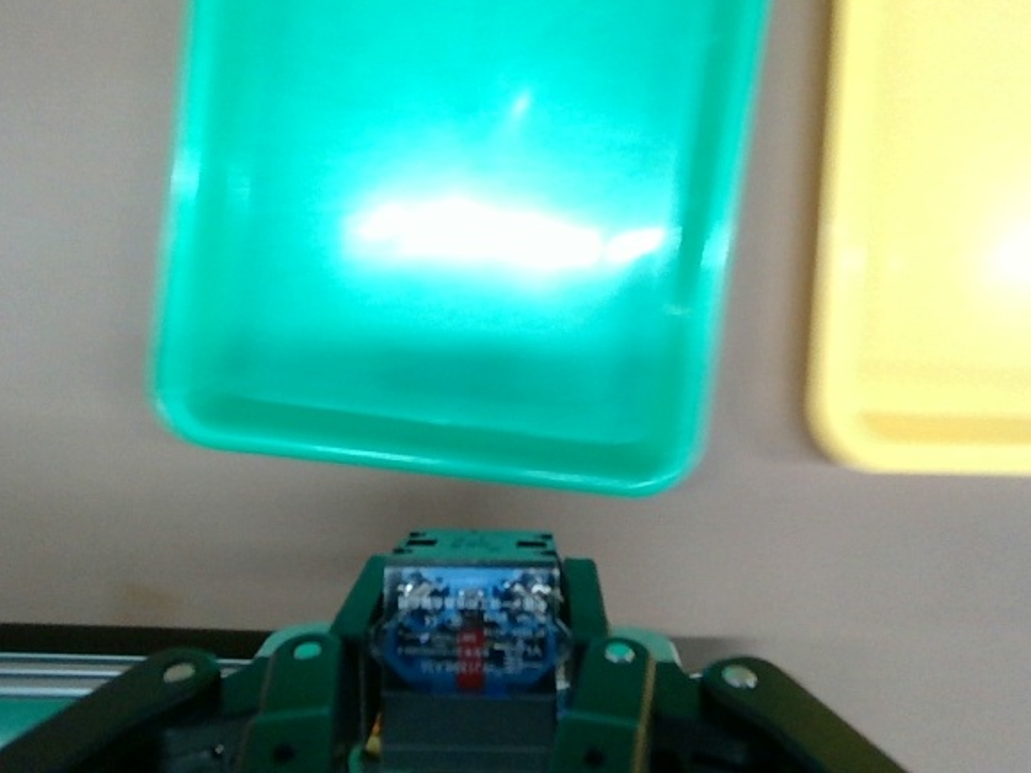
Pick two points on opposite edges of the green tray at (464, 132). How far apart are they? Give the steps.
True size ≈ 25.1 cm
Edges: (179, 151), (735, 211)
Size in pixels = √((735 − 179)² + (211 − 151)²) = 559 px
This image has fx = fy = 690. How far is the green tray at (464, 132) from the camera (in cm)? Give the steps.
Depth = focal length × true size ÷ size in pixels = 690 × 25.1 ÷ 559 = 31.0 cm
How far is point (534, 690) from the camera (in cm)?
12.7
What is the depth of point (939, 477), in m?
0.362
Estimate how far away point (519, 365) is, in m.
0.341
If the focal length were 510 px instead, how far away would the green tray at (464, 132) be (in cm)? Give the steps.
Depth = focal length × true size ÷ size in pixels = 510 × 25.1 ÷ 559 = 22.9 cm
